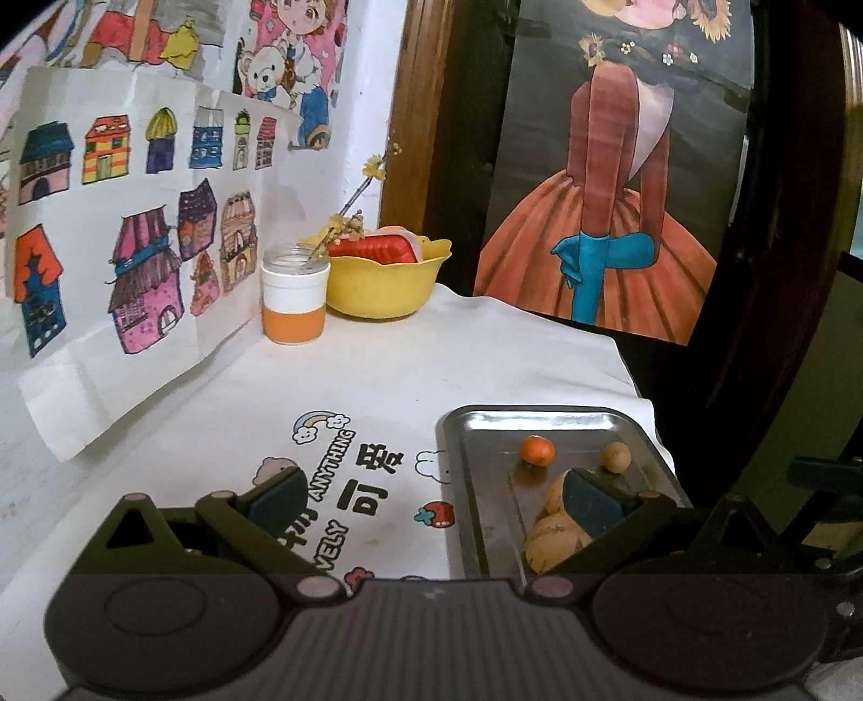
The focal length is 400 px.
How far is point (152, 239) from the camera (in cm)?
23.9
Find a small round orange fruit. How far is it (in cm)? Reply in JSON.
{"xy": [538, 451], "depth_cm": 32.0}
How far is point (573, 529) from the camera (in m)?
0.223
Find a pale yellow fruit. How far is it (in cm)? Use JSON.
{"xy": [615, 458], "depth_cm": 31.9}
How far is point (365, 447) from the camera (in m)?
0.327
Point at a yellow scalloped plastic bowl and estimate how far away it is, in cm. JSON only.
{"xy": [364, 288], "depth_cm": 48.8}
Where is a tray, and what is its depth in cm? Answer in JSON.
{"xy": [501, 495], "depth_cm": 29.8}
